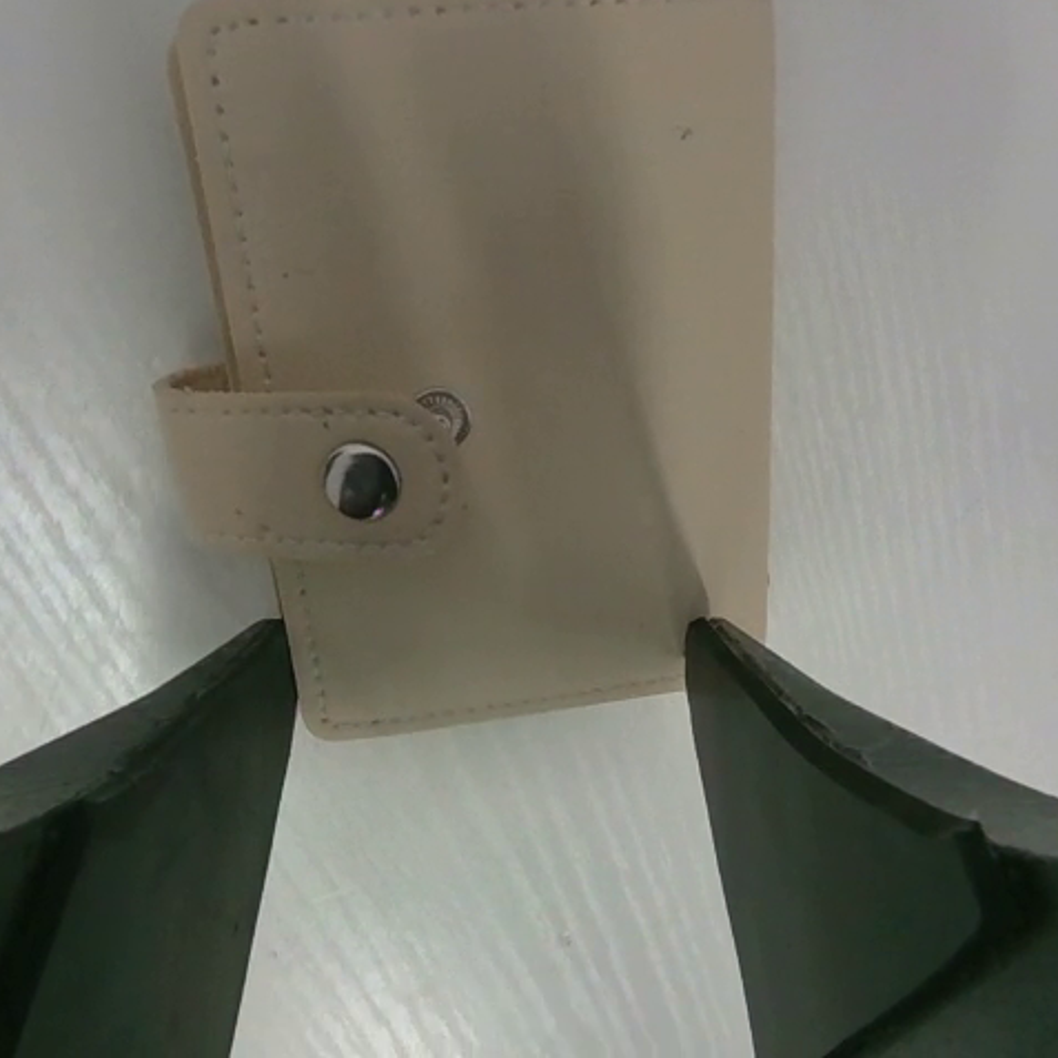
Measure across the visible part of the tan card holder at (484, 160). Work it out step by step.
Real span ≈ 7.5 cm
Edge pixels: (227, 364), (768, 364)
Span in pixels = 768 − 227 = 541 px
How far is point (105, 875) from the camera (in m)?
0.078
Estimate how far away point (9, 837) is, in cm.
6.6
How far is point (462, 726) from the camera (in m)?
0.166
